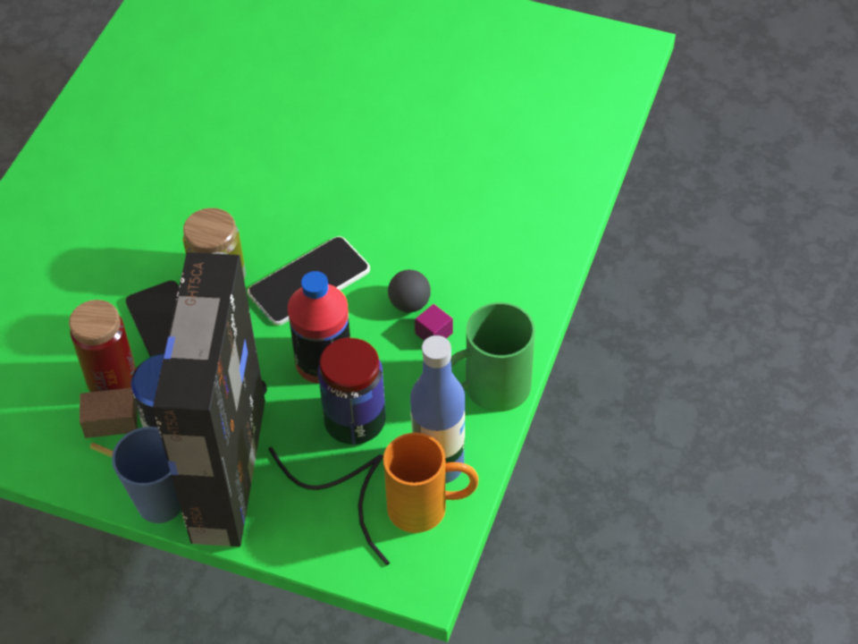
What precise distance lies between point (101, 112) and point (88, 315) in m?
0.47

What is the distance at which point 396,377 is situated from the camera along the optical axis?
1.94m

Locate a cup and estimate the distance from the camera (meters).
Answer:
(146,467), 1.820 meters

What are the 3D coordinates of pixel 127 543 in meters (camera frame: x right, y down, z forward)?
(-0.484, 0.355, 2.566)

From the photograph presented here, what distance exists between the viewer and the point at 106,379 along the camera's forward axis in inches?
74.13

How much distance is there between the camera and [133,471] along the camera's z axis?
1808 millimetres

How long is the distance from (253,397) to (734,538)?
103.4 centimetres

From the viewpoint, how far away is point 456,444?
70.57 inches

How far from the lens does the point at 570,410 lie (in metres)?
2.71

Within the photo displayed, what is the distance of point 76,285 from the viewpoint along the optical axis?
2028 millimetres

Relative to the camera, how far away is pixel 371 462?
6.101ft

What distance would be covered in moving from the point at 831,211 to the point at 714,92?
0.36 metres

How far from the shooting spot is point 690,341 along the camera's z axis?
2.79m

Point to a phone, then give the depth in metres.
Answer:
[289,276], 2.021 metres

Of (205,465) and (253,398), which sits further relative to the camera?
(253,398)

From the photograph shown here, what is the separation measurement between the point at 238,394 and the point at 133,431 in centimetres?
13.6

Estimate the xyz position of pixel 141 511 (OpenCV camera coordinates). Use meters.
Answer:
(-0.324, 0.213, 1.802)

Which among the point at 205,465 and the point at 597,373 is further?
the point at 597,373

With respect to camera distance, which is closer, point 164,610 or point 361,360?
point 361,360
